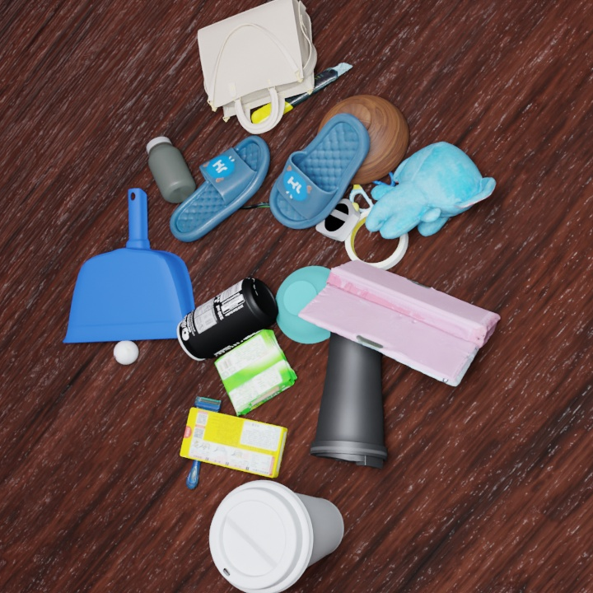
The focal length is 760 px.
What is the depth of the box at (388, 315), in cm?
101.6
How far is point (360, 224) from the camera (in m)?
1.12
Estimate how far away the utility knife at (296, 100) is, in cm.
123.5
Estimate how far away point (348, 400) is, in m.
1.01
